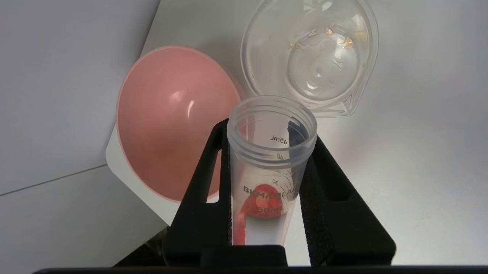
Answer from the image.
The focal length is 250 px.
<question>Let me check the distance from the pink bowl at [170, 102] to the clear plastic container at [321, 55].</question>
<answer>17.5 cm.</answer>
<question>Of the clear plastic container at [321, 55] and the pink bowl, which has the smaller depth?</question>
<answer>The clear plastic container.</answer>
